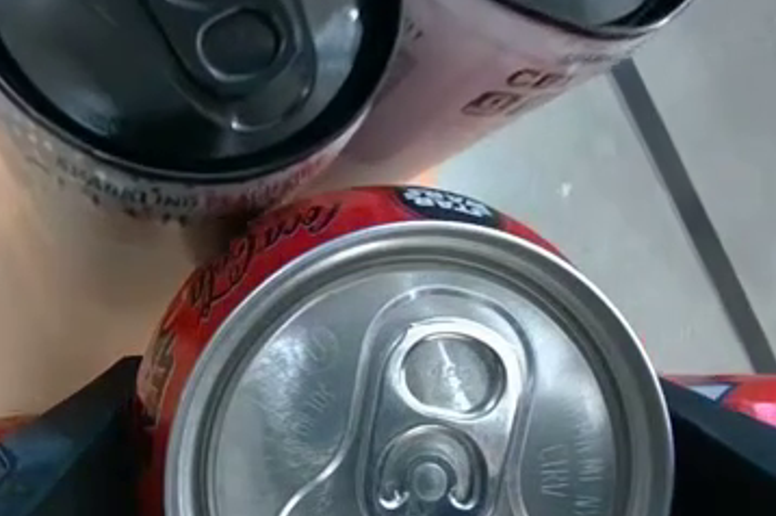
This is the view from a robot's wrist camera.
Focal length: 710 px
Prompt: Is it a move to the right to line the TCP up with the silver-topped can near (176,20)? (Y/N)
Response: N

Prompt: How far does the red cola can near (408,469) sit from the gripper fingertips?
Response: 3.6 cm

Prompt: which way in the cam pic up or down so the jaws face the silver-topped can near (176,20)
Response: Up

